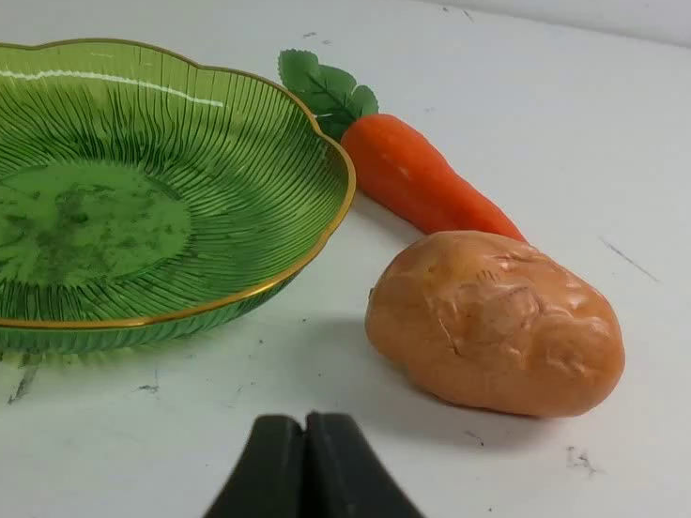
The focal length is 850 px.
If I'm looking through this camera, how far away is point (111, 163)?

44.3 centimetres

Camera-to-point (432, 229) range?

43.0 centimetres

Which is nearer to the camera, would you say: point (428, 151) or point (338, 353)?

Point (338, 353)

